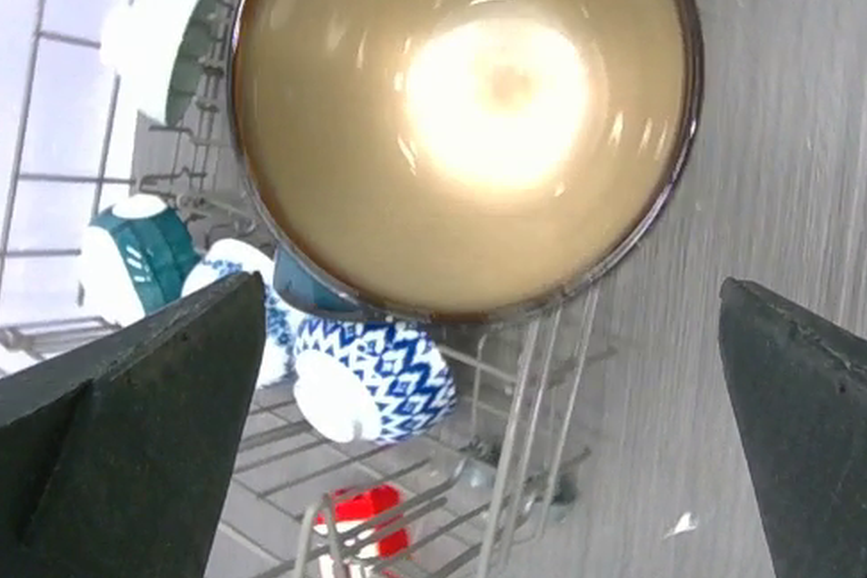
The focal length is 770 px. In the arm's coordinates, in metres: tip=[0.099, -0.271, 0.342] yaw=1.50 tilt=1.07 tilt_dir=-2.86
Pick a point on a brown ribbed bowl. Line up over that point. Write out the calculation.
Brown ribbed bowl: pixel (468, 63)
Where the gripper would land: (547, 284)
Gap right in the picture ~ -0.039 m
Gap up in the picture ~ 0.061 m
Picture right, in the arm's axes = (cos(yaw), sin(yaw)) = (cos(1.50), sin(1.50)) = (0.071, 0.997)
Picture up, in the arm's axes = (-sin(yaw), cos(yaw)) = (-0.997, 0.071)
Move = gap right * picture right + gap up * picture up = -0.039 * (0.071, 0.997) + 0.061 * (-0.997, 0.071) = (-0.064, -0.035) m
Goal = tip + move = (0.099, -0.271) + (-0.064, -0.035) = (0.035, -0.306) m
Length of the move = sqrt((-0.064)**2 + (-0.035)**2) = 0.073 m
Lined up before moving (within 0.02 m)? 0.073 >= 0.02, so no
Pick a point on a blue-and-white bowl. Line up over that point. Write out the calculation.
Blue-and-white bowl: pixel (373, 389)
Where the gripper would land: (547, 284)
Gap right in the picture ~ -0.227 m
Gap up in the picture ~ -0.067 m
Picture right, in the arm's axes = (cos(yaw), sin(yaw)) = (cos(1.50), sin(1.50)) = (0.071, 0.997)
Picture up, in the arm's axes = (-sin(yaw), cos(yaw)) = (-0.997, 0.071)
Move = gap right * picture right + gap up * picture up = -0.227 * (0.071, 0.997) + (-0.067) * (-0.997, 0.071) = (0.051, -0.231) m
Goal = tip + move = (0.099, -0.271) + (0.051, -0.231) = (0.150, -0.502) m
Length of the move = sqrt(0.051**2 + (-0.231)**2) = 0.237 m
Lined up before moving (within 0.02 m)? 0.237 >= 0.02, so no
